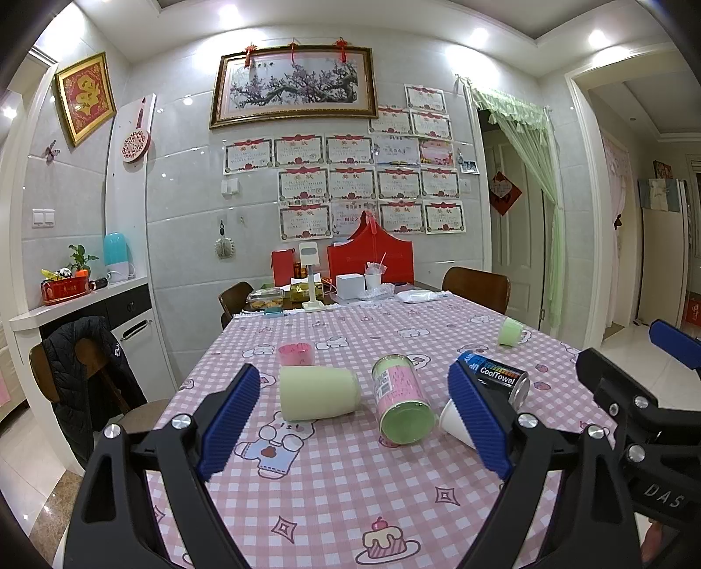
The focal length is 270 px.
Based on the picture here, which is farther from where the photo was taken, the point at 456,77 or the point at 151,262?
the point at 456,77

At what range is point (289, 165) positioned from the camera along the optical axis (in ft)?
4.340

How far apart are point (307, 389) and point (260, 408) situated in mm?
115

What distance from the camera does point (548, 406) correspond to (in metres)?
0.301

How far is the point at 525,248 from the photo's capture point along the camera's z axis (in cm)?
207.7

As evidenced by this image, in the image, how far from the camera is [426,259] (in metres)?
1.568

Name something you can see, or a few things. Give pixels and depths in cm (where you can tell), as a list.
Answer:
- small green cup [511,331]: 50.5 cm
- black jacket [64,363]
- red holder [373,258]
- pink-and-green canister [401,401]: 28.4 cm
- pink cup [297,353]: 43.3 cm
- pale green cup [318,393]: 33.1 cm

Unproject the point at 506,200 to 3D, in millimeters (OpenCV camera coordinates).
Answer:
(1442, -870, 2133)

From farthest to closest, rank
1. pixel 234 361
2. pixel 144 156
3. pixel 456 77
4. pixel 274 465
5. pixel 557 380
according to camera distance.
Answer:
pixel 456 77 > pixel 144 156 > pixel 234 361 > pixel 557 380 > pixel 274 465

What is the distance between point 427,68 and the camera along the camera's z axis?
1.321m

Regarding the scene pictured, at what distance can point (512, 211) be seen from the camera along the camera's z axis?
2104mm

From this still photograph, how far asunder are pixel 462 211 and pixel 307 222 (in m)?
0.958

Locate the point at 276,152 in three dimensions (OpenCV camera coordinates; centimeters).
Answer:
(-41.5, -77.0, 129.3)

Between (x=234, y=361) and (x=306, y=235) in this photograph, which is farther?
(x=306, y=235)

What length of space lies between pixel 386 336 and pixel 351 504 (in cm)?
46.9

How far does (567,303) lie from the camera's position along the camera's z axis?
6.033ft

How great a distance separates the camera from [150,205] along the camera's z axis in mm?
1194

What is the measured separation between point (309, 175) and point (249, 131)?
0.451 metres
